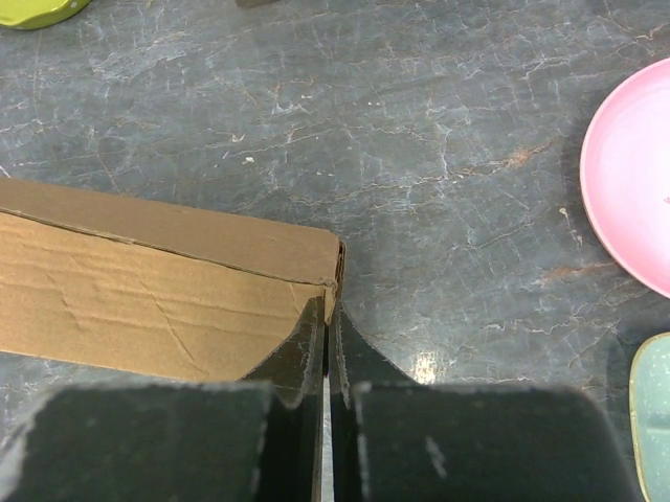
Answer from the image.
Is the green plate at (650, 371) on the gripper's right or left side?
I'd say right.
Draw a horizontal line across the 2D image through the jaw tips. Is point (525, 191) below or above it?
In the 2D image, point (525, 191) is above the jaw tips.
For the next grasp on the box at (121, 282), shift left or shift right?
Left, as far as I can tell.
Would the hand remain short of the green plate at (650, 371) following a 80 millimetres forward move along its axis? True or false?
False
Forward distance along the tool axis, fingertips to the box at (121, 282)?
About 0.5 inches.
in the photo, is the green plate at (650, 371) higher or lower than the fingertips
In the photo, the green plate at (650, 371) appears lower than the fingertips.
